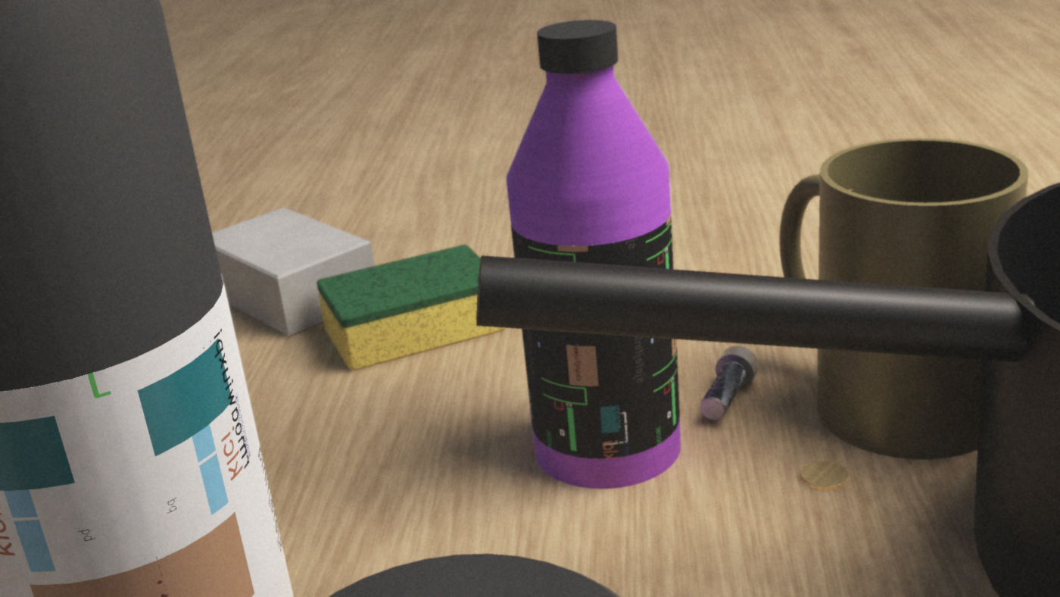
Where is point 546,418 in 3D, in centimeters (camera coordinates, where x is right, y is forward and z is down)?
(0.7, 49.3, 5.0)

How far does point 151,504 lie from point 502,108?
74.8 centimetres

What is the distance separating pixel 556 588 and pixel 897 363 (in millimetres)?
304

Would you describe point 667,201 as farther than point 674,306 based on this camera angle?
Yes

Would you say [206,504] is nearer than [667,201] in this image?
Yes

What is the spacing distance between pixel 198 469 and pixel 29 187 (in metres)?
0.090

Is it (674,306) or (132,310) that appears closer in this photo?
(132,310)

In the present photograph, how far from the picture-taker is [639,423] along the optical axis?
48.4cm

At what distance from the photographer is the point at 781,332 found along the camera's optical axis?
1.179 ft

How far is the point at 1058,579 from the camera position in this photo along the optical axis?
375 mm

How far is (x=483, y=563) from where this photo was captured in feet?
0.715

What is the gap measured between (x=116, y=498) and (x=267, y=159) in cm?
67.6

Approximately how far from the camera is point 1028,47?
104.4 cm

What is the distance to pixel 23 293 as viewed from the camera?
276 millimetres

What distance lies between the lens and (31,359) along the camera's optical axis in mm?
283

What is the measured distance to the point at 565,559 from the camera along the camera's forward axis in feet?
1.491

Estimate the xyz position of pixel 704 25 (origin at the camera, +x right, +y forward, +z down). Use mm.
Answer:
(182, 1233, -285)
